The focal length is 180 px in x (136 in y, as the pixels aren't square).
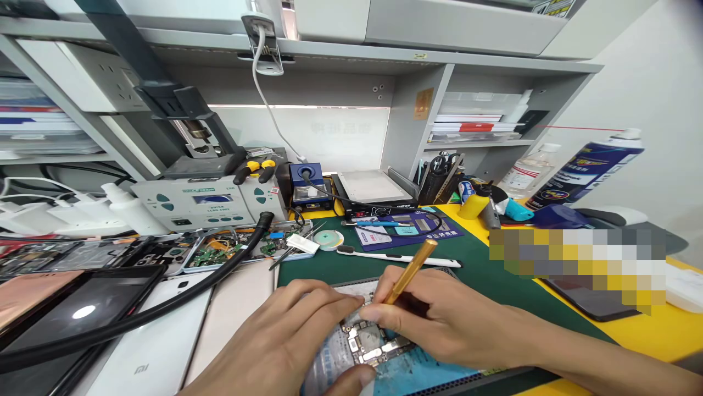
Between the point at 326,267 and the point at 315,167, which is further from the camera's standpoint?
the point at 315,167

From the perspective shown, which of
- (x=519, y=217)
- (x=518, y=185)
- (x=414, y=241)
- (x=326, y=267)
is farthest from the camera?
(x=518, y=185)

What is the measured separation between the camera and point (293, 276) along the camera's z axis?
0.251 m

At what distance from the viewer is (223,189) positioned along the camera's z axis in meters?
0.269

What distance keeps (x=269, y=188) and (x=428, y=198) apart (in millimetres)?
345

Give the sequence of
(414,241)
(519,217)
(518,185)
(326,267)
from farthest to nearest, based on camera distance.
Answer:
(518,185)
(519,217)
(414,241)
(326,267)

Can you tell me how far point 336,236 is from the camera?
295 millimetres

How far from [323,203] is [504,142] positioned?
1.515 feet

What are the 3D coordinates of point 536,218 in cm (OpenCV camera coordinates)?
(37.7, 5.5, 35.2)

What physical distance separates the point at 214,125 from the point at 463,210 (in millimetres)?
495

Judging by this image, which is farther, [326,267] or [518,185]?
[518,185]

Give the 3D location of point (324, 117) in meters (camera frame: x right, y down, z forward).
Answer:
(-0.061, -0.273, 0.447)

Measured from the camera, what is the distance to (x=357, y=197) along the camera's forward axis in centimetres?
36.2

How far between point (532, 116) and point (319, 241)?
0.603 m

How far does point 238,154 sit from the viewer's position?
1.056ft

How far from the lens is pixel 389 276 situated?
0.150 meters

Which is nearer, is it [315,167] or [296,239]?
[296,239]

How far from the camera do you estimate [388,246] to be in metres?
0.301

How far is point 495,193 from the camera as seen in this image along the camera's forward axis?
406 millimetres

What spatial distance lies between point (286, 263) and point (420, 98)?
460 mm

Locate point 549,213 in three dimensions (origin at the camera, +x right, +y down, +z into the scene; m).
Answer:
(0.383, 0.039, 0.336)

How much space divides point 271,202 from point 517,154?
658 millimetres

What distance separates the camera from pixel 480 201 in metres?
0.352
